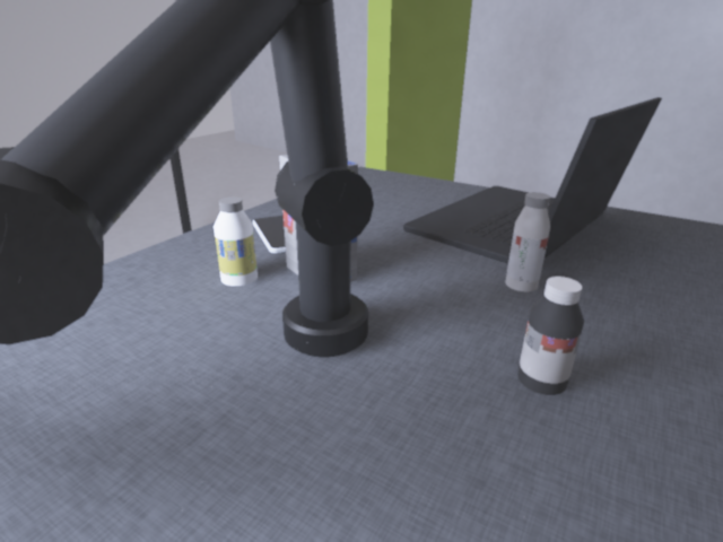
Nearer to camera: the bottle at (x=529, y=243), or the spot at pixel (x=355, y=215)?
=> the spot at pixel (x=355, y=215)
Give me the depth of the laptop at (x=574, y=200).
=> 0.696 metres
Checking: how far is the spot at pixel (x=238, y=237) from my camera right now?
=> 0.618 metres
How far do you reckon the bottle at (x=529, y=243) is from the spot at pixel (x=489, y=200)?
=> 0.382 metres
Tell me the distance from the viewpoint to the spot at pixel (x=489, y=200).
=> 0.973 metres
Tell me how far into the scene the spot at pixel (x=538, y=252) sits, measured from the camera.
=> 0.616 metres
